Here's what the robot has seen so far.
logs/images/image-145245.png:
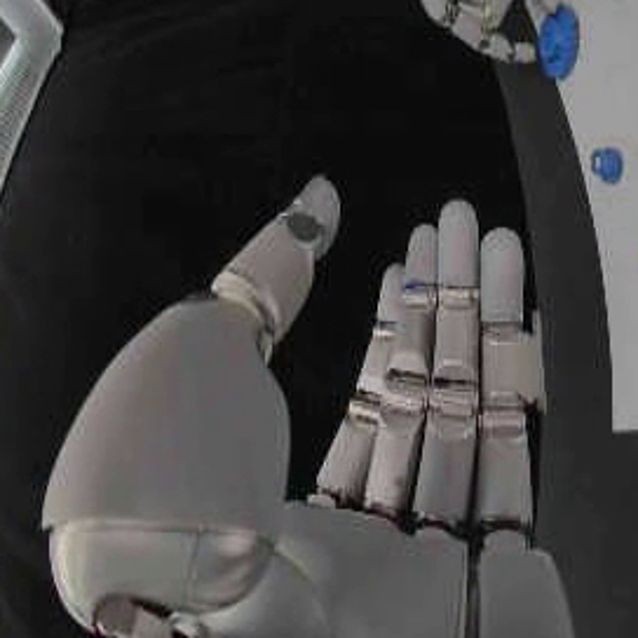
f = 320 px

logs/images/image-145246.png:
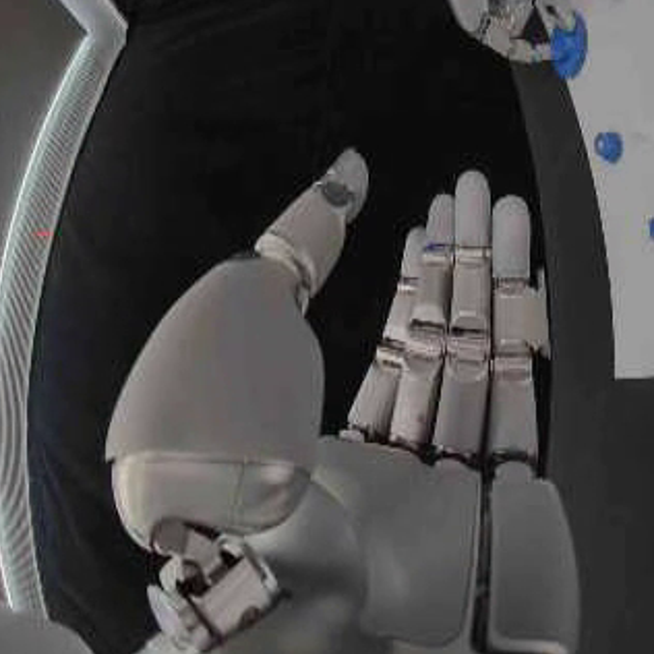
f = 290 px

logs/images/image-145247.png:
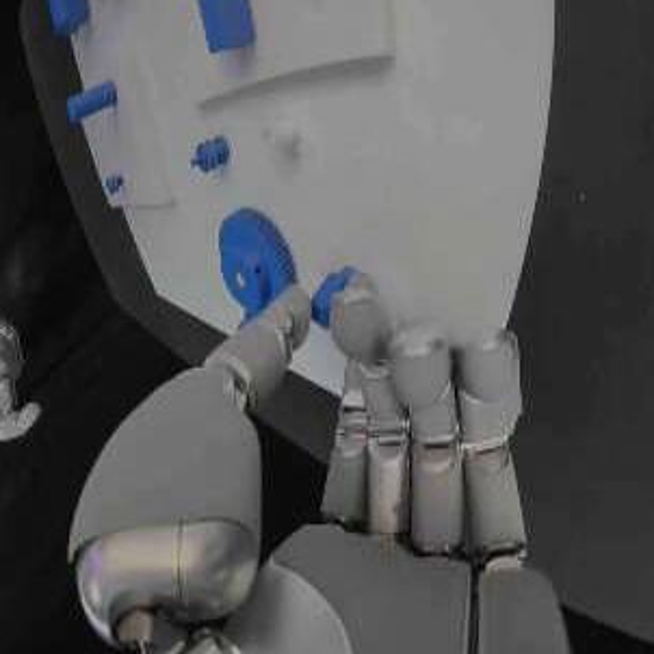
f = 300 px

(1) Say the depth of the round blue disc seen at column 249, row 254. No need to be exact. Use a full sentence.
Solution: Looking through the camera, the round blue disc seen at column 249, row 254 is about 171 mm away.
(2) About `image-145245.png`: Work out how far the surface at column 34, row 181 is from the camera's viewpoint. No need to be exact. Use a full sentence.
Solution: The z-distance from the camera to the surface at column 34, row 181 is 900 mm.
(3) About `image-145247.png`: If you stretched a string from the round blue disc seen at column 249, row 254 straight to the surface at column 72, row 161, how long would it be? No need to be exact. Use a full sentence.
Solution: The segment joining the round blue disc seen at column 249, row 254 and the surface at column 72, row 161 has a length of 482 mm.
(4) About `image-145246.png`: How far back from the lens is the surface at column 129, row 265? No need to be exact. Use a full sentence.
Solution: From where the picture was taken, the surface at column 129, row 265 is about 796 mm away.
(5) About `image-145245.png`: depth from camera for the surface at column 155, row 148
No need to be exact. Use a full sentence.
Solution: Seen from the camera, the surface at column 155, row 148 lies at a depth of 820 mm.
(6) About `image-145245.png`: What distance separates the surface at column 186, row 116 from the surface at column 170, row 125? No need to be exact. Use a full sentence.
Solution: Between the surface at column 186, row 116 and the surface at column 170, row 125, the distance is 57 mm.
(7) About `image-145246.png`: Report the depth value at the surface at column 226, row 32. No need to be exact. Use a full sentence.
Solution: The distance from the camera to the surface at column 226, row 32 is 876 mm.
